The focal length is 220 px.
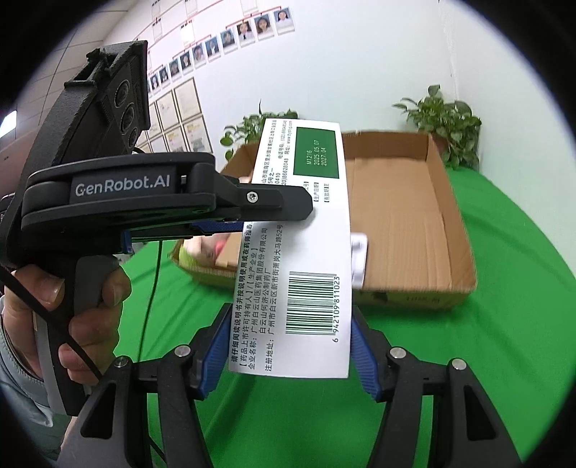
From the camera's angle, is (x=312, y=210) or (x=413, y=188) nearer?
(x=312, y=210)

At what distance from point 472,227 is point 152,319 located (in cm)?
64.4

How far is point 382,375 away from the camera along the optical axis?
0.205 ft

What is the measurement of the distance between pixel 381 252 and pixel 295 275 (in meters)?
0.24

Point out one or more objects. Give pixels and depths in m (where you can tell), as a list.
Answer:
- carton (413, 223): 0.312 m
- counter (504, 288)

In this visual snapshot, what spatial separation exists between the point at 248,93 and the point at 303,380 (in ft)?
4.81

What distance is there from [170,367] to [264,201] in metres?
0.08

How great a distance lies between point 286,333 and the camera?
94 millimetres

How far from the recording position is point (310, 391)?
0.19 m

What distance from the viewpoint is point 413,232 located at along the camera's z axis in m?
0.30

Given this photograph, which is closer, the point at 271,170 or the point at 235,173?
the point at 271,170

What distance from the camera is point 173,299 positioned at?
355mm

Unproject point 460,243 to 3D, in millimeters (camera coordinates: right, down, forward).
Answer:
(212, -6, 219)

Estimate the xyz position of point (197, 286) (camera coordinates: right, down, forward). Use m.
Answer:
(-0.169, 0.067, 0.375)

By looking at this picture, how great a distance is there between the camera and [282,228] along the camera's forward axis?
0.11 meters

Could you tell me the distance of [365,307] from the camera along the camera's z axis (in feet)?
0.87

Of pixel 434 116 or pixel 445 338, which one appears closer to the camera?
pixel 445 338

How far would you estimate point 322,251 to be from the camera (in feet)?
0.36
